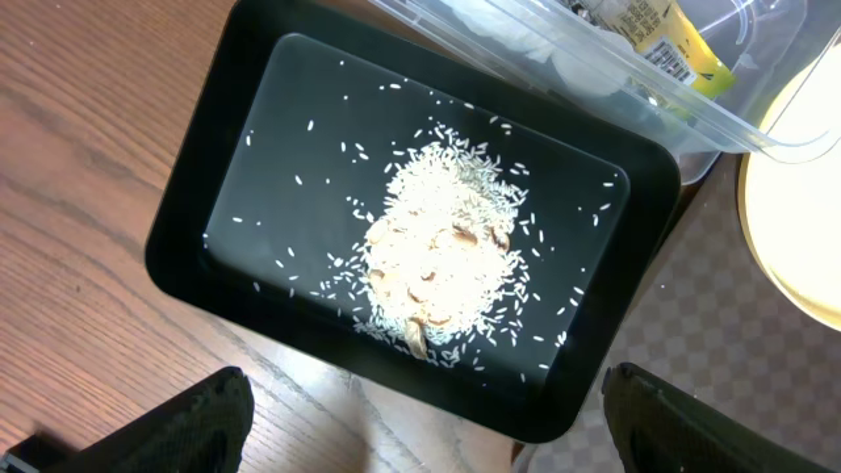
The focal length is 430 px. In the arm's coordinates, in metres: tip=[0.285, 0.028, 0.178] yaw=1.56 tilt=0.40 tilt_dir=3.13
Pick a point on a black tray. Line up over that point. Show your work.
Black tray: at (302, 58)
Where the gripper would land: (422, 275)
Error right in the image: about -0.079 m
Error up in the image: about 0.139 m
Image right, in the arm's axes = (cos(yaw), sin(yaw)) = (cos(1.56), sin(1.56)) = (0.011, 1.000)
Image up, in the arm's axes = (-sin(yaw), cos(yaw)) = (-1.000, 0.011)
Move = error right * image right + error up * image up = -0.079 * (0.011, 1.000) + 0.139 * (-1.000, 0.011) = (-0.140, -0.077) m
New position = tip + move = (0.285, 0.028) + (-0.140, -0.077) = (0.145, -0.049) m
Distance to move = sqrt((-0.140)^2 + (-0.077)^2) = 0.160 m
Lined up before moving (within 0.02 m)? 0.160 >= 0.02, so no
